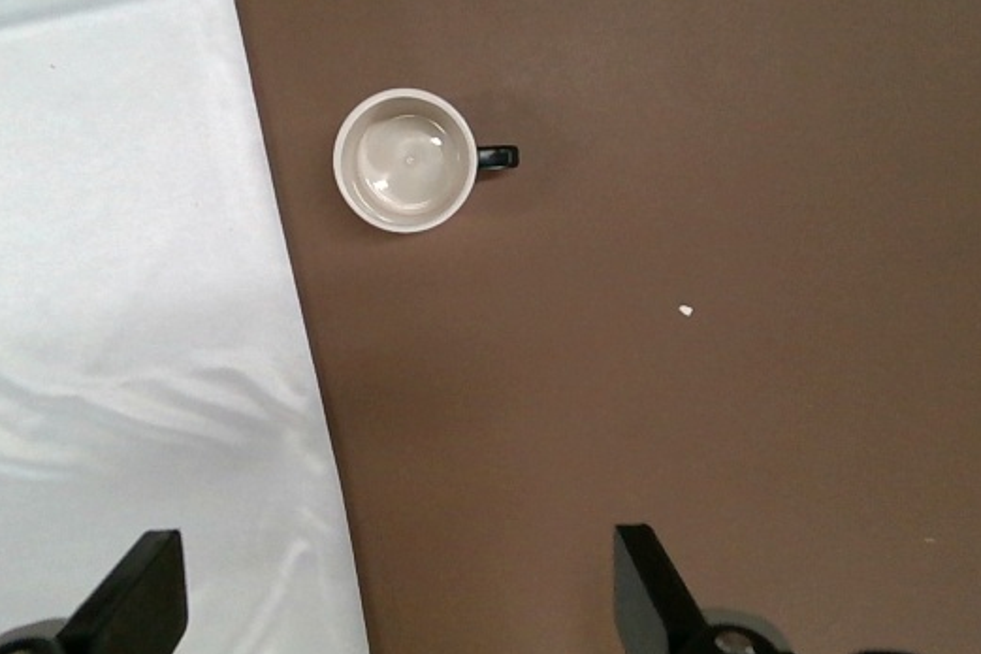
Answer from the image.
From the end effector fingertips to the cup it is 0.42m.
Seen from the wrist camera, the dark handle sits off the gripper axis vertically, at 0.10m up.
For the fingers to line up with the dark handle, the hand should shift 0.05m to the right.
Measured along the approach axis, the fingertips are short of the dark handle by 0.36m.
